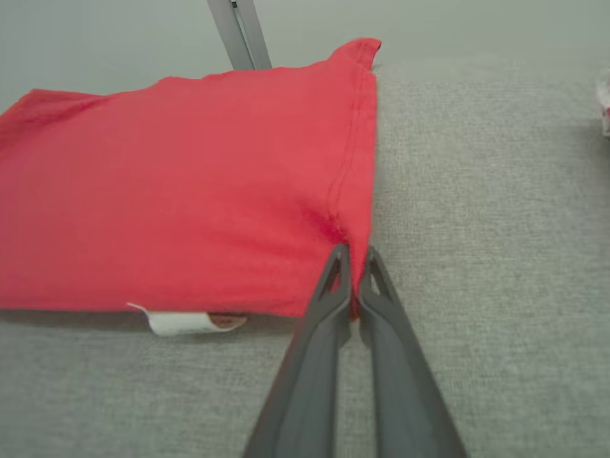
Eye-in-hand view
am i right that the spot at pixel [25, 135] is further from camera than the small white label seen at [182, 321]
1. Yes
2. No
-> 1
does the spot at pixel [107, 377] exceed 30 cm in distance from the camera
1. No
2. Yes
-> 1
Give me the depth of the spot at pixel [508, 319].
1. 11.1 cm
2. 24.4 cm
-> 1
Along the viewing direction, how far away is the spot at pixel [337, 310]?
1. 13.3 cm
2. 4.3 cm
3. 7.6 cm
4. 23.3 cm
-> 3
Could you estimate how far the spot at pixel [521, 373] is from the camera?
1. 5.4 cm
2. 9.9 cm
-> 2
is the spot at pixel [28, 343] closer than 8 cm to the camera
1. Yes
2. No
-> 2
